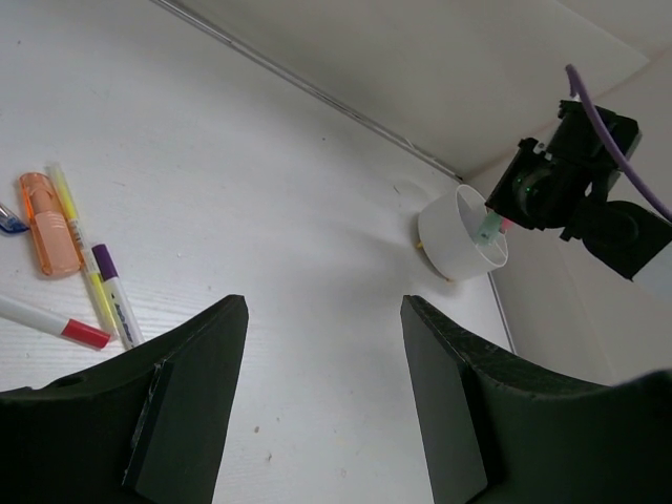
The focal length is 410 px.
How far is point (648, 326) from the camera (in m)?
0.687
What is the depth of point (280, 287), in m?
0.451
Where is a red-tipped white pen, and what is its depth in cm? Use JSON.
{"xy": [45, 320], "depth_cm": 28.4}
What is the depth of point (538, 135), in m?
0.892
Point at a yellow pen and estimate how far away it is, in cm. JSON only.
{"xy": [91, 273], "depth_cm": 31.9}
